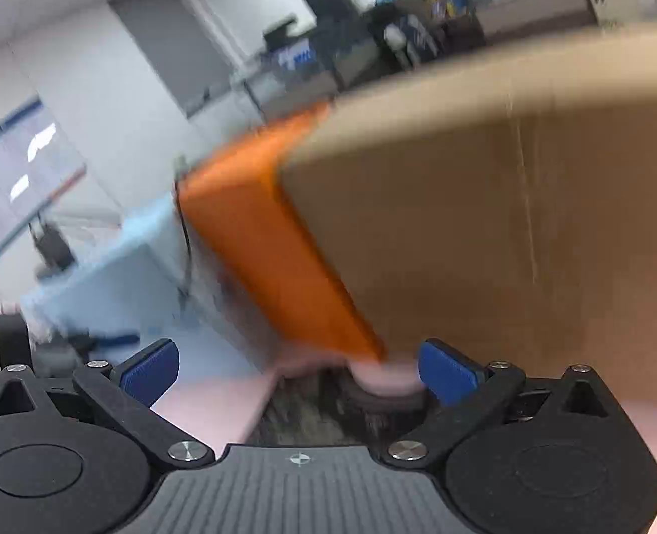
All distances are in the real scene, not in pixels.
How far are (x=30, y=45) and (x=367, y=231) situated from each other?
3.47 meters

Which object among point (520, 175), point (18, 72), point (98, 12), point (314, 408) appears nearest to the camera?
point (520, 175)

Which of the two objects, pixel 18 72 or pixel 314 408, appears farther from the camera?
pixel 18 72

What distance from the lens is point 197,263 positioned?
47.2 centimetres

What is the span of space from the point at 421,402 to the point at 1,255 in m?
2.76

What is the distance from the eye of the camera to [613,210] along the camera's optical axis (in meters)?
0.15

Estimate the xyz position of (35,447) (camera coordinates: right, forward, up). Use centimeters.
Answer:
(-5.0, 4.4, -3.3)

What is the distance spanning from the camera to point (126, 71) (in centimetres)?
267.6

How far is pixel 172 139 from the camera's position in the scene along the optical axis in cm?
303.5

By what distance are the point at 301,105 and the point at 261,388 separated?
2377 millimetres

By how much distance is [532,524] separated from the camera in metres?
0.04

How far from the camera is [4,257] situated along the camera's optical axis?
1.85 meters

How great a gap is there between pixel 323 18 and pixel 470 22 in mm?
1514

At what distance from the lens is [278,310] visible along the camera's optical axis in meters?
0.52

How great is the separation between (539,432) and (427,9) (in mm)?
4031

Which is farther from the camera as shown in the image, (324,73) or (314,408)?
(324,73)

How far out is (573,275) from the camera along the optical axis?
202mm

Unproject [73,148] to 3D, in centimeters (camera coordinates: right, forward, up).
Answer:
(-199.1, 232.6, 92.1)

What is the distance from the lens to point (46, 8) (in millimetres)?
1806

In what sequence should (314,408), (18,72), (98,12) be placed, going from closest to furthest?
(314,408), (18,72), (98,12)

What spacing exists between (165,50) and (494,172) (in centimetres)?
383.8

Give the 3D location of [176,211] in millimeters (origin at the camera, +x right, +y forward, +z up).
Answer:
(-199, 458, 72)

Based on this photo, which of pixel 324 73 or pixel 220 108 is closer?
pixel 324 73
